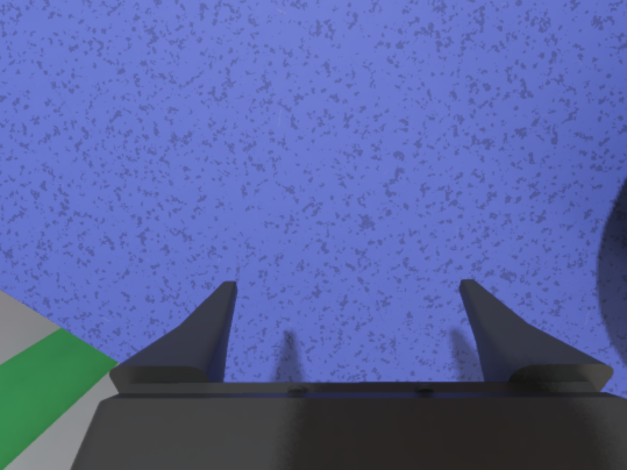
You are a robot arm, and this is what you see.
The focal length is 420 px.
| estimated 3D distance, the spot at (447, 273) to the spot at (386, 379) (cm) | 7 |
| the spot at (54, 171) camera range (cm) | 24 |
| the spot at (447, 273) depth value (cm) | 24 |
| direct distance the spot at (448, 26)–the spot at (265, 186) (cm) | 13 |
